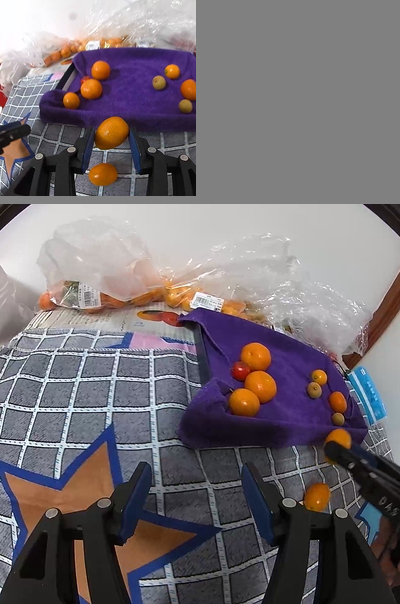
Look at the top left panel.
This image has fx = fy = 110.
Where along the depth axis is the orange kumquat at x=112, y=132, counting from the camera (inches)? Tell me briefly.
The orange kumquat at x=112, y=132 sits 3.9 in from the camera.
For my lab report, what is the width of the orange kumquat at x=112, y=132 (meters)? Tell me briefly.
Edge to edge, the orange kumquat at x=112, y=132 spans 0.039 m.
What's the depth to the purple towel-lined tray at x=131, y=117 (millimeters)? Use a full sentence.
Seen from the camera, the purple towel-lined tray at x=131, y=117 lies at a depth of 143 mm.
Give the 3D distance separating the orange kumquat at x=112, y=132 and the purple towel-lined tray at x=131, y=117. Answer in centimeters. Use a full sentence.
The vector from the orange kumquat at x=112, y=132 to the purple towel-lined tray at x=131, y=117 has a length of 5.2 cm.
